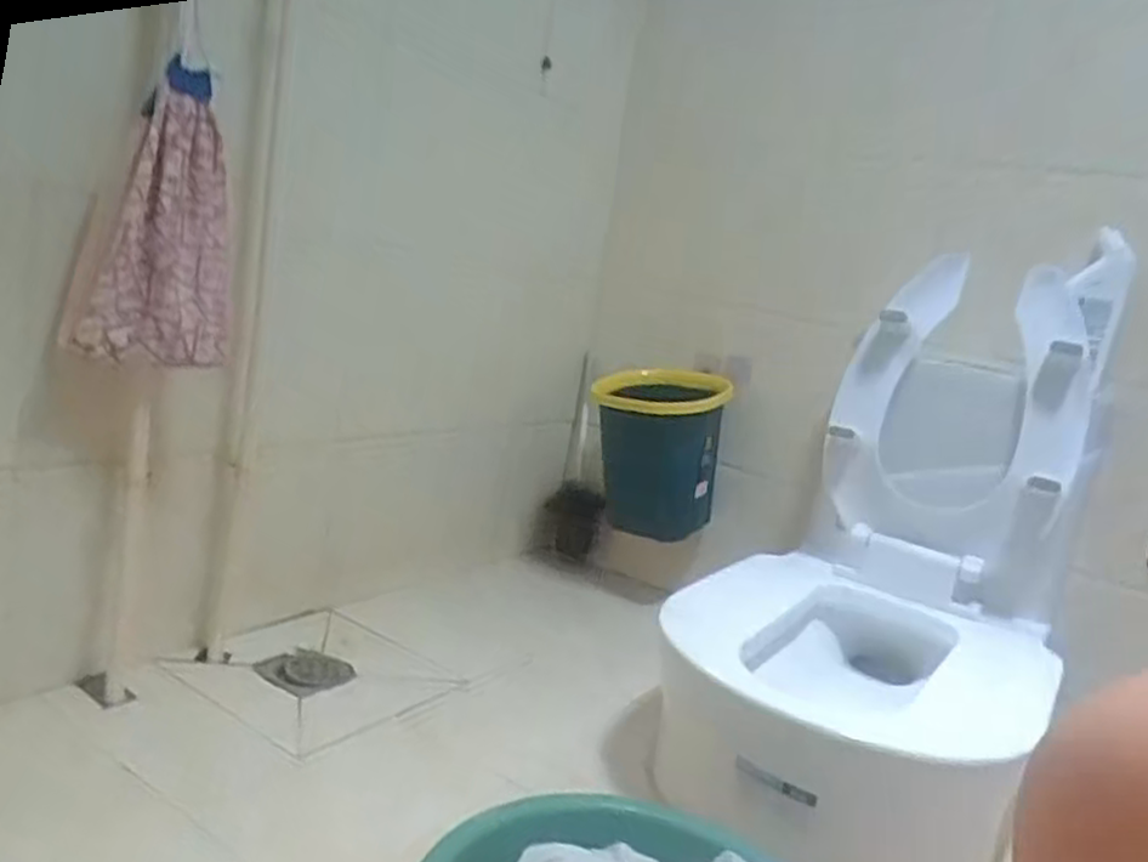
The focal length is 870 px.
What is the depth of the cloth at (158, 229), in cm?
97.7
